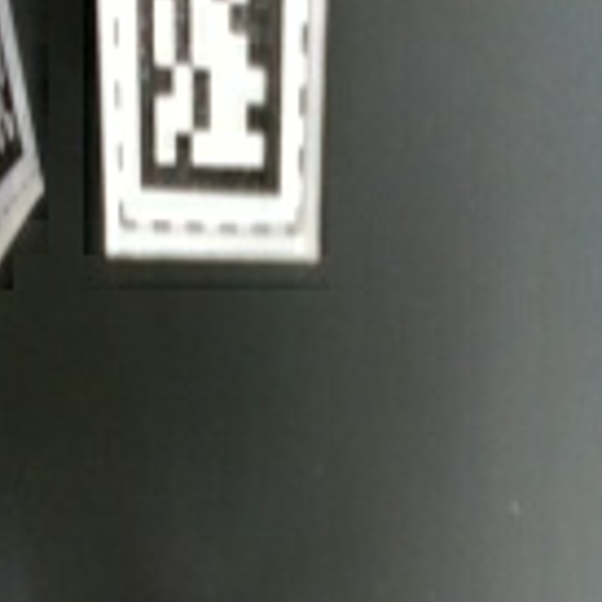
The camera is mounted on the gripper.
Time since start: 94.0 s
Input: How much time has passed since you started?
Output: 94.0 seconds
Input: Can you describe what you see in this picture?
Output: A white card with a blocky black-and-white pattern and part of another patterned piece appear at the top left against a plain dark grey surface.
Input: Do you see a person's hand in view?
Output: No, there is no hand in view.
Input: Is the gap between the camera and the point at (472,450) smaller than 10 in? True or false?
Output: true
